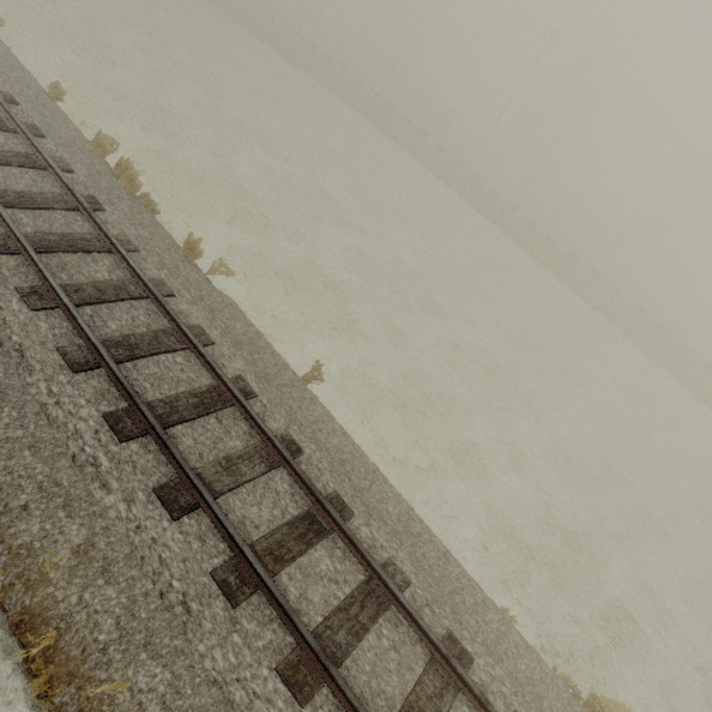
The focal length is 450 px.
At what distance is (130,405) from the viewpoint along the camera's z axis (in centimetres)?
698

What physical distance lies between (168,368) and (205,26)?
33.9m

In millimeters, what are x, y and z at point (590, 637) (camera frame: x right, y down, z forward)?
(5210, 6275, 9427)

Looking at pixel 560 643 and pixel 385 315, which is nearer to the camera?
pixel 560 643

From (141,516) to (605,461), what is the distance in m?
15.4

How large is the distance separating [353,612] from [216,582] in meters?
1.96

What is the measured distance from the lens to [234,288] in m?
12.9

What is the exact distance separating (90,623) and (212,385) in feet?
13.0

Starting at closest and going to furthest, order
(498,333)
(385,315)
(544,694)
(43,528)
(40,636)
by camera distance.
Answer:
(40,636)
(43,528)
(544,694)
(385,315)
(498,333)

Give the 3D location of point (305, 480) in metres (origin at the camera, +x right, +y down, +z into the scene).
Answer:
(-0.82, 2.03, 7.28)

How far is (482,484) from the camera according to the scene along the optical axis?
11.7 meters

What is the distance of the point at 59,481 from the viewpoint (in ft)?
19.4

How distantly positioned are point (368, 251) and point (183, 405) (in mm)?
13400

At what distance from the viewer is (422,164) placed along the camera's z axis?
1377 inches

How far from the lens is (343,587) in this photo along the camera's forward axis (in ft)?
21.2

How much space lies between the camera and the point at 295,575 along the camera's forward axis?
6.27m

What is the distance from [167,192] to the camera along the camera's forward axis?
48.7ft

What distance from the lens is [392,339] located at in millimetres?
15075

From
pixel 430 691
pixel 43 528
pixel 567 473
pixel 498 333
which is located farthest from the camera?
pixel 498 333

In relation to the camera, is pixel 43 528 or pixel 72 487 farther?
pixel 72 487

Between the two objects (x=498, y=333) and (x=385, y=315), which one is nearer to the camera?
(x=385, y=315)
